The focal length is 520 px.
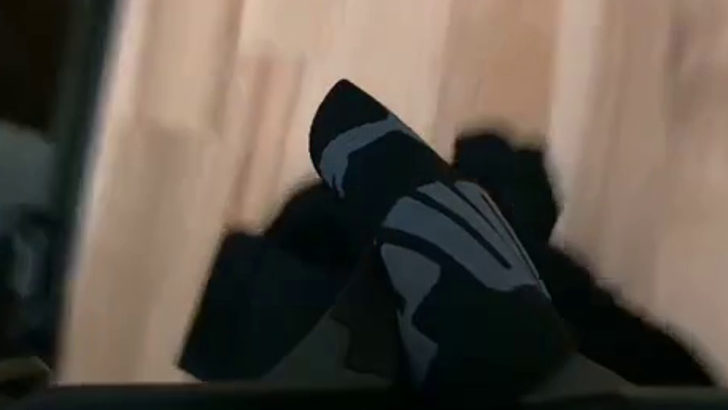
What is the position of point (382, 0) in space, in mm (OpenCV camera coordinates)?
(8, -86, 214)

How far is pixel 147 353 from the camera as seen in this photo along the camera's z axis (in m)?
0.206

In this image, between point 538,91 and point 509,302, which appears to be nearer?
point 509,302

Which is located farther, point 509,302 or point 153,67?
point 153,67

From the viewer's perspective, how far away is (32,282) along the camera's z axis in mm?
211

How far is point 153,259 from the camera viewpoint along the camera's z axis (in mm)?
210

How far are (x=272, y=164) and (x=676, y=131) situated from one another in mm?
161

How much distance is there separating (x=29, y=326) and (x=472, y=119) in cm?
19.9

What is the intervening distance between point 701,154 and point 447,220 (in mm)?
170

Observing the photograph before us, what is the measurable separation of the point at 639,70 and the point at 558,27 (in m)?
0.036

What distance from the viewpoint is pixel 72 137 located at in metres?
0.217

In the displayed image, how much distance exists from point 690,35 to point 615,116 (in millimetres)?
45

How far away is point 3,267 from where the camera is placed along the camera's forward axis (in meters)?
0.212

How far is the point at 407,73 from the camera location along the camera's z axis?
0.210 metres

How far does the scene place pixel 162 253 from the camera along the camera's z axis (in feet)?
0.688

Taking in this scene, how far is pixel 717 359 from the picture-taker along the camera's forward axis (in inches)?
7.63

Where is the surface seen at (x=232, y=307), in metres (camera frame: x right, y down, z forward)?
(-0.052, 0.040, 0.204)

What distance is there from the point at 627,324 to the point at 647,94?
0.091 metres

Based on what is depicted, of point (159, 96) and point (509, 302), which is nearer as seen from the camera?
point (509, 302)

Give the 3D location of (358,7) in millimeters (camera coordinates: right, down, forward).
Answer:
(-2, -83, 214)

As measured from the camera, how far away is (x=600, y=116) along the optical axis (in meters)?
0.204
